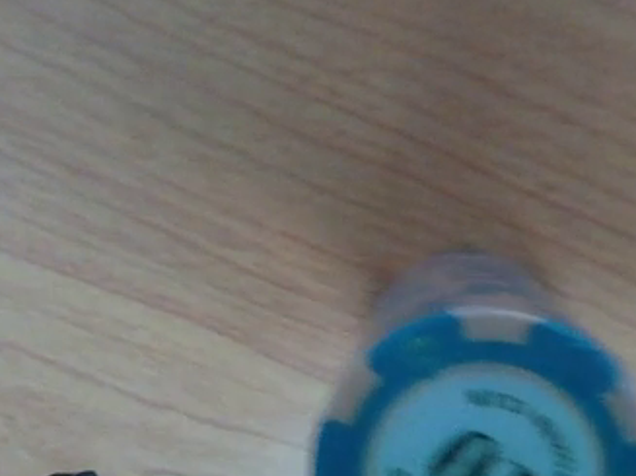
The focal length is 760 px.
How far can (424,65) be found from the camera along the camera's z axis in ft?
0.488

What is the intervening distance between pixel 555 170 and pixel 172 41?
0.081m

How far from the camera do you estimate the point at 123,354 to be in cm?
16.5

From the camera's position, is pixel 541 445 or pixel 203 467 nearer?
pixel 541 445

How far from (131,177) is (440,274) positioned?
0.229 feet

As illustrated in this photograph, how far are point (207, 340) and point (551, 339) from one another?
0.306 feet

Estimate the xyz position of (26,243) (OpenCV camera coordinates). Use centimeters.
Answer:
(-6.1, 0.1, 16.6)

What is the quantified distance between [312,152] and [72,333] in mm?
64

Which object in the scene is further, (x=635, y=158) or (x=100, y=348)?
(x=100, y=348)

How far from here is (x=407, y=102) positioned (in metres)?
0.150

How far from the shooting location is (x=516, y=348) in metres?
0.083

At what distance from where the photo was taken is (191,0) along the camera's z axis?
0.155 m

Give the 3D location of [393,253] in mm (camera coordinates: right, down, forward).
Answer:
(15, 3, 153)

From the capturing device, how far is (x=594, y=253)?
0.480ft

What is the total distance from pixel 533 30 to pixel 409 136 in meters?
0.032

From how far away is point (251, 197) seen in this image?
0.157 m

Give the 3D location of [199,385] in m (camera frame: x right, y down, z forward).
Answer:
(-0.025, 0.031, 0.162)

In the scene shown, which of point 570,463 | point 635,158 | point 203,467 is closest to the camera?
point 570,463

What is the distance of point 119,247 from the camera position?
16.3 cm

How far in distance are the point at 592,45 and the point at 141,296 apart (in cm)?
10.4

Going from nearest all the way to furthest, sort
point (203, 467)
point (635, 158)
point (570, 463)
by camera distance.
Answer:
point (570, 463), point (635, 158), point (203, 467)

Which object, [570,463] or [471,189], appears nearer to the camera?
[570,463]

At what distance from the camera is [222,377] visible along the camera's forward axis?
161 mm
